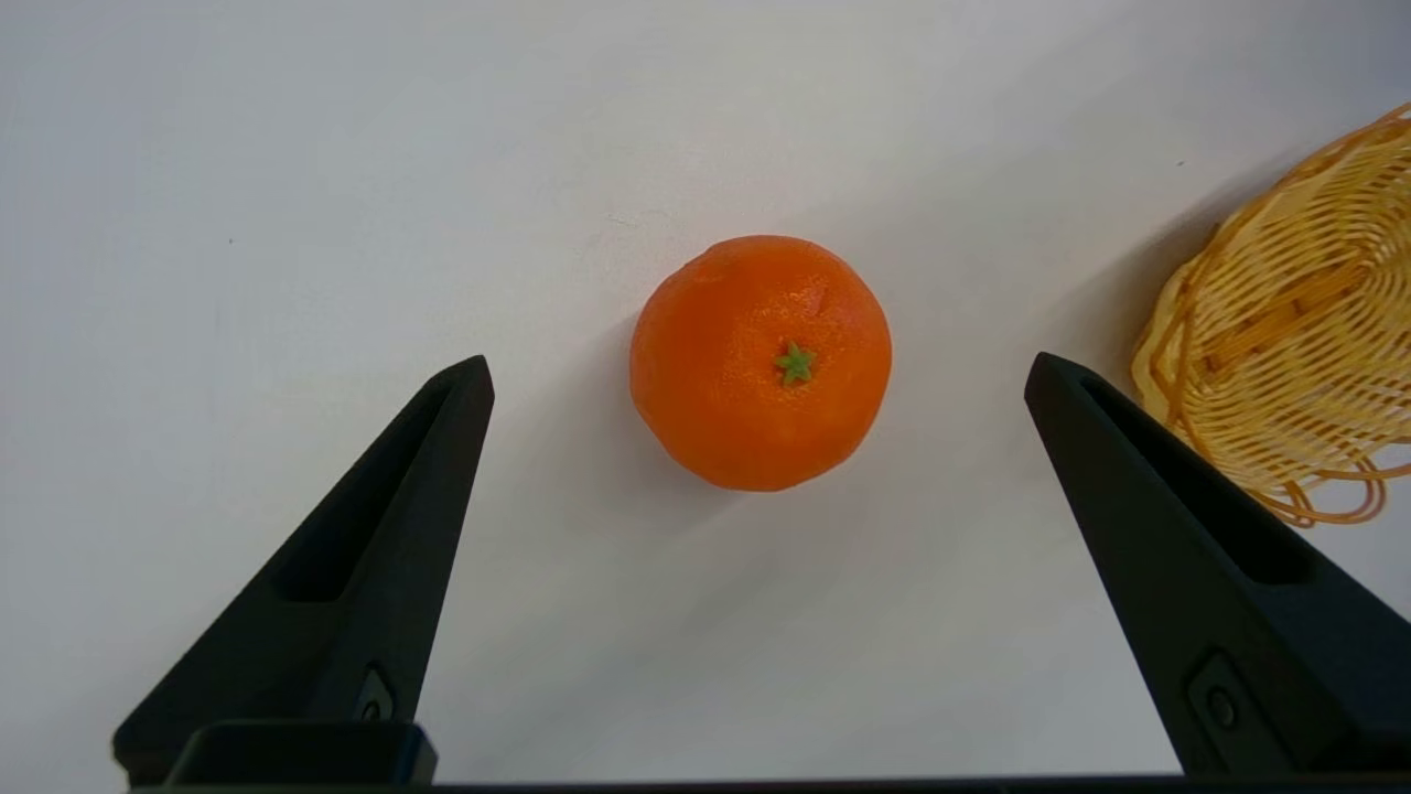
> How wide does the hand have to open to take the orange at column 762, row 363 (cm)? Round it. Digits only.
7
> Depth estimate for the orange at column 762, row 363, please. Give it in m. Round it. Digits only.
0.18
